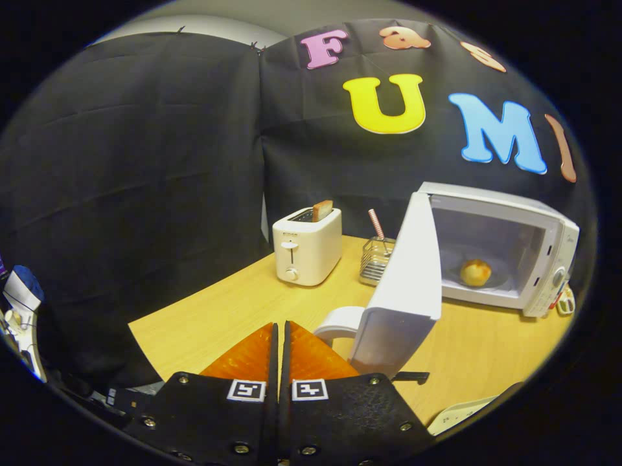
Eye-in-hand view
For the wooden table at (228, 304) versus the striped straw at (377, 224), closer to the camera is the wooden table.
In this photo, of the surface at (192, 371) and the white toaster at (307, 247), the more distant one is the white toaster at (307, 247).
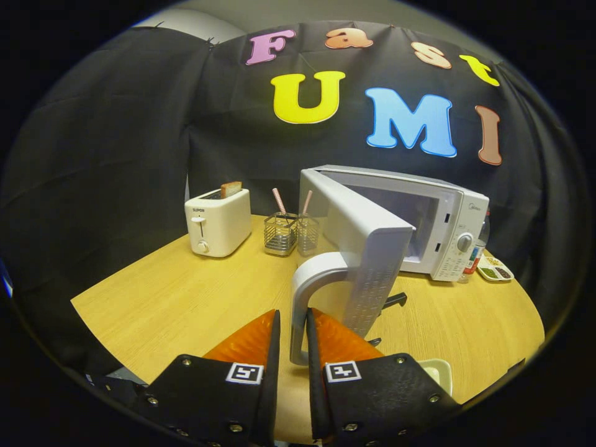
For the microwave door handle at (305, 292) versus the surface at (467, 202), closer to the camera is the microwave door handle at (305, 292).
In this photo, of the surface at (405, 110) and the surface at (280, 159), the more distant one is the surface at (280, 159).
